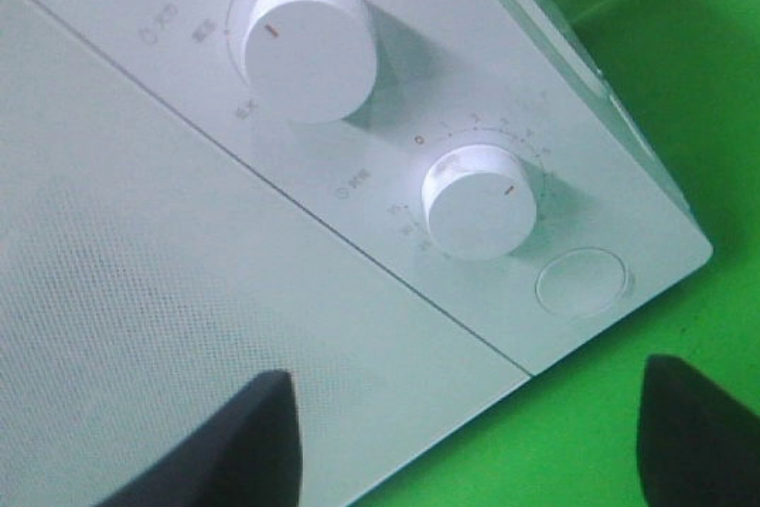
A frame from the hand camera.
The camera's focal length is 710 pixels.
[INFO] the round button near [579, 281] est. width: 3 cm
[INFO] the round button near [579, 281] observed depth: 27 cm
